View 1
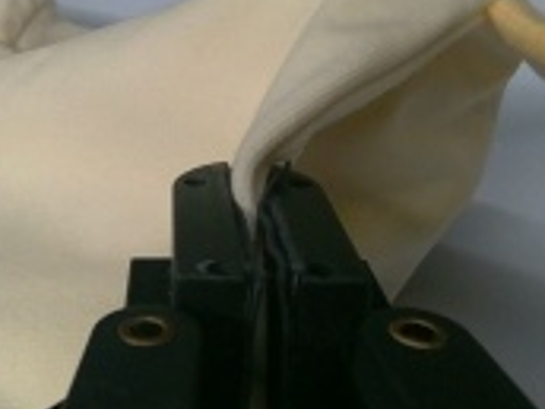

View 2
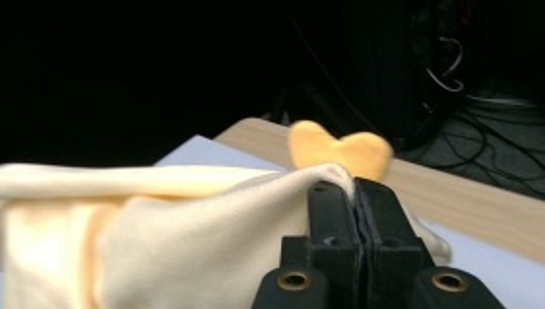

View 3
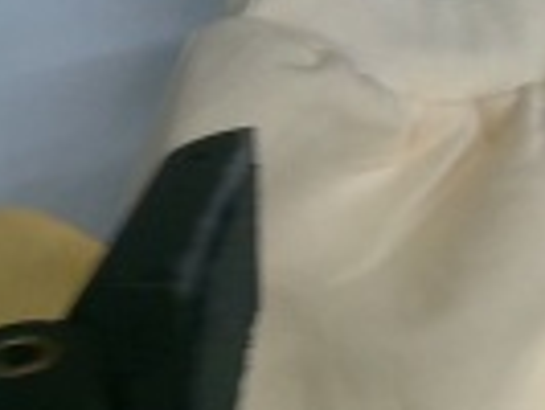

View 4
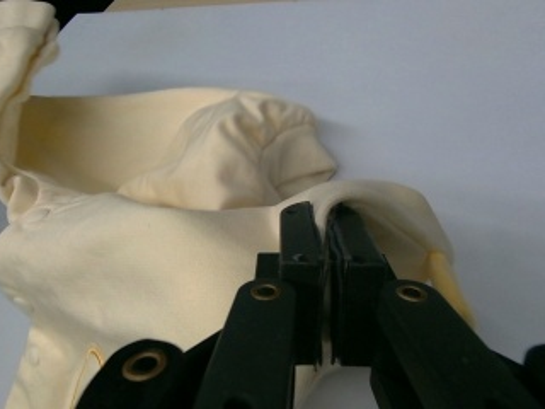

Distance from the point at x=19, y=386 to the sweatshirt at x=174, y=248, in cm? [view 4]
18.5
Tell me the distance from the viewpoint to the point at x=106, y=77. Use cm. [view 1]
13.8
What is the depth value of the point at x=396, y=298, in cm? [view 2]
7.2
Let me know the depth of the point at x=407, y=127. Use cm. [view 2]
152.6
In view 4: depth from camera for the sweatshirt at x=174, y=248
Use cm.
13.0
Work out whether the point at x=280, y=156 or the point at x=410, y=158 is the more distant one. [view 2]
point at x=410, y=158
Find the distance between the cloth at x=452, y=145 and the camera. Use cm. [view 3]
18.1
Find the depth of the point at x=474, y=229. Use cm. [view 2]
40.6
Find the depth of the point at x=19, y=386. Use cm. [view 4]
23.0
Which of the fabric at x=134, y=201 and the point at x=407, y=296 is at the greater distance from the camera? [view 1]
point at x=407, y=296
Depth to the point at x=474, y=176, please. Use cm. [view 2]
141.1
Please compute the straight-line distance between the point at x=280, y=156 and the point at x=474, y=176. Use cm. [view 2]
106.8
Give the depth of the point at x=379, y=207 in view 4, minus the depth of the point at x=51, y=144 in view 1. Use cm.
-2.2
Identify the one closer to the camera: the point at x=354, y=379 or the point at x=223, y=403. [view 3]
point at x=223, y=403
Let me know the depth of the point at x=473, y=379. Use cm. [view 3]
16.3
